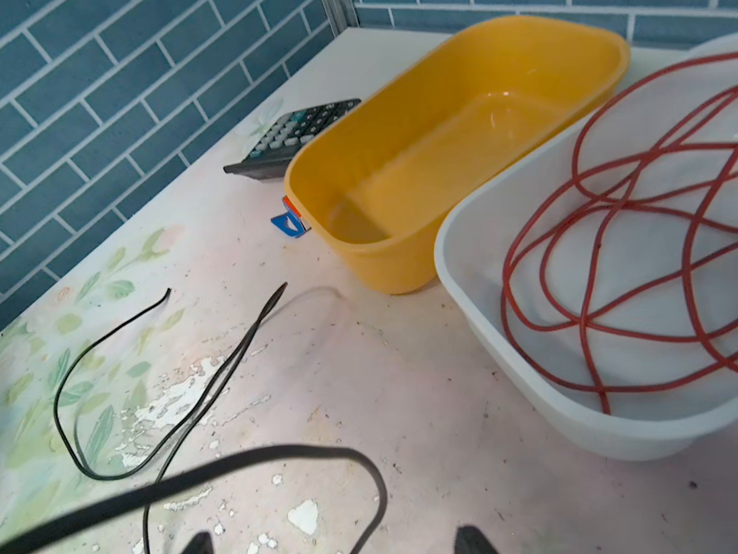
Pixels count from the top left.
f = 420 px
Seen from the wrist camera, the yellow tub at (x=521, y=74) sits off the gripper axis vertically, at 0.093 metres up.
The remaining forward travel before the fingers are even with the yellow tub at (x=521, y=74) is 0.360 metres.
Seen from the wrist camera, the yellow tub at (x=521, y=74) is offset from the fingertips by 0.175 metres right.
